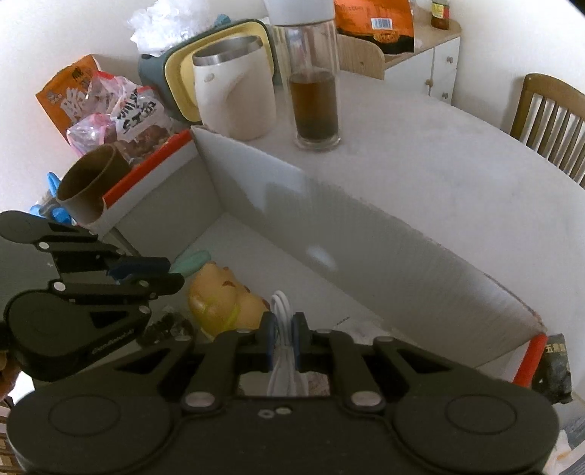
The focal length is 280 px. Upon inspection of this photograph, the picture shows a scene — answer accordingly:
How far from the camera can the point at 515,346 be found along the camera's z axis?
0.103m

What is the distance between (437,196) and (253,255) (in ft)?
0.663

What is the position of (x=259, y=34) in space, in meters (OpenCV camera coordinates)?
(-0.049, -0.314, 0.350)

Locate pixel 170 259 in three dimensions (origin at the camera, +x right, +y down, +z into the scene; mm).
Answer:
(-122, 20, 262)

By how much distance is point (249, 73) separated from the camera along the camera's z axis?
28.2 centimetres

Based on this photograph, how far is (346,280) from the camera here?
0.680 feet

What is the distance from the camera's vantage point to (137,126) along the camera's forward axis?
0.305 m

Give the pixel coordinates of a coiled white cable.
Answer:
(280,305)

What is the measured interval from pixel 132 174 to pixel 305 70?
195mm

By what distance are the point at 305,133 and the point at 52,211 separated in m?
0.319

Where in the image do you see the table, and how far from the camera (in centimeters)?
[422, 152], 31.4 centimeters

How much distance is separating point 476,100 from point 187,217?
1063 mm

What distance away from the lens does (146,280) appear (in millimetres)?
174

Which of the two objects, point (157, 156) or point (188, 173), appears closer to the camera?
point (157, 156)

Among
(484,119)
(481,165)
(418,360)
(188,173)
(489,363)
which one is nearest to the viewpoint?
(418,360)

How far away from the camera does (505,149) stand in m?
0.305

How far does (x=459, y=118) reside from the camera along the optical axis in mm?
352

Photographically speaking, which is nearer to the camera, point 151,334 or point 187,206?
point 151,334

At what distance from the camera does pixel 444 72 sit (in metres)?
0.664
